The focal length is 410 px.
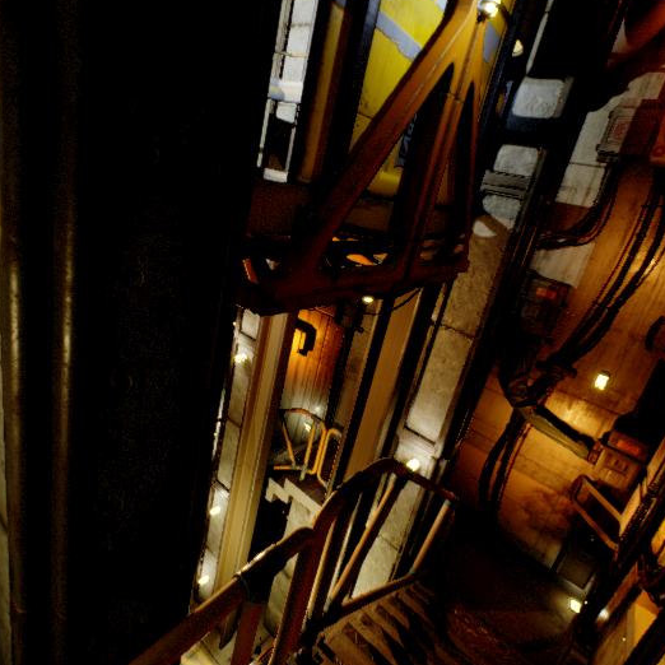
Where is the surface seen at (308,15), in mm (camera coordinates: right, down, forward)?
(-300, -3982, 4863)

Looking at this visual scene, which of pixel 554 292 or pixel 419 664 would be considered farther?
pixel 554 292

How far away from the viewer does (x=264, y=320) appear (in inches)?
234

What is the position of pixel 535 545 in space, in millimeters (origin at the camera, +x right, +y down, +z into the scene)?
(3289, 3449, 7068)

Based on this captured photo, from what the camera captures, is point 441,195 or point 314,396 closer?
point 441,195

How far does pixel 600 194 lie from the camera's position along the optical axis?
5.59 metres

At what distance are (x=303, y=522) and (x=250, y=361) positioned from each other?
10.3ft

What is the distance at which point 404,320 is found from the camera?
15.6ft

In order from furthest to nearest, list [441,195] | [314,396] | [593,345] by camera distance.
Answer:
1. [314,396]
2. [593,345]
3. [441,195]

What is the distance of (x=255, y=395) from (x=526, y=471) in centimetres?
455

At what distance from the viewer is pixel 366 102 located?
1.95 m

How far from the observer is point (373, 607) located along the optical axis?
12.5 ft

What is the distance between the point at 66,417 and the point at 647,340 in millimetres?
6721

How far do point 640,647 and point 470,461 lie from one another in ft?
12.9

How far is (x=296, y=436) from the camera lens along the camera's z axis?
9.94 metres

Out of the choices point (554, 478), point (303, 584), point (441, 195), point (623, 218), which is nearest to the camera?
point (303, 584)

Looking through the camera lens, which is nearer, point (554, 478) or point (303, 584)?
point (303, 584)

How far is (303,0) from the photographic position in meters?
4.87

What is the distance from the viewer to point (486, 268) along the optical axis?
420 cm

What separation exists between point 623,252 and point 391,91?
5033mm

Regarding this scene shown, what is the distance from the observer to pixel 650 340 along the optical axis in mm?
5589

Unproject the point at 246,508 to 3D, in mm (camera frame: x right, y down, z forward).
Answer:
(-1437, 2891, 6868)

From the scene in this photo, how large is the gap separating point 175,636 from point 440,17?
3.00m
